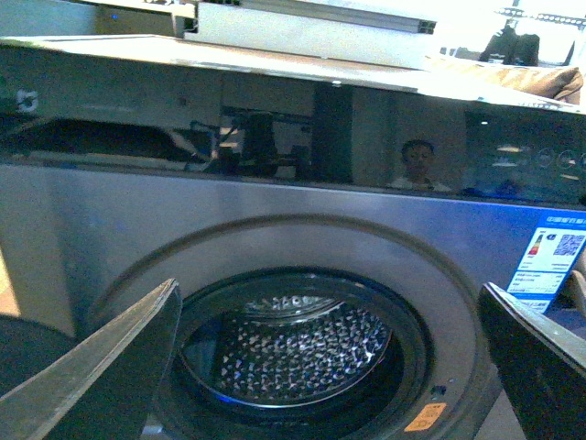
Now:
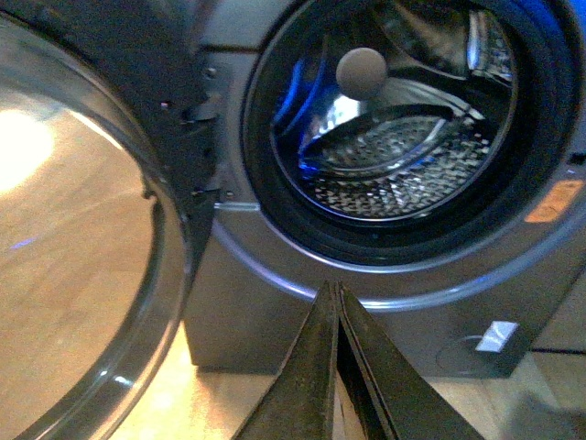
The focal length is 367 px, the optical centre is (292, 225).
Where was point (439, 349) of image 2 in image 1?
out of view
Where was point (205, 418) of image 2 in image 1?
out of view
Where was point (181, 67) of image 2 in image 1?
hidden
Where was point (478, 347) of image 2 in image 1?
out of view
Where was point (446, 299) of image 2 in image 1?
out of view
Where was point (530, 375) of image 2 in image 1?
out of view
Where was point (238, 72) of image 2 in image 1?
hidden
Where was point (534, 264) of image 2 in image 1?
out of view
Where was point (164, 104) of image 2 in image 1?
hidden
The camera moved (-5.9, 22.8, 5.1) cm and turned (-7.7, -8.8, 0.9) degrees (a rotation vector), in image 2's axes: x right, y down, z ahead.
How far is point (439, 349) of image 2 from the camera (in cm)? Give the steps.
Match in image 1: out of view, so can't triangulate
Estimated depth ~ 62.0 cm
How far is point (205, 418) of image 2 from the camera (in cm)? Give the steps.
Match in image 1: out of view, so can't triangulate
Estimated depth ~ 62.0 cm
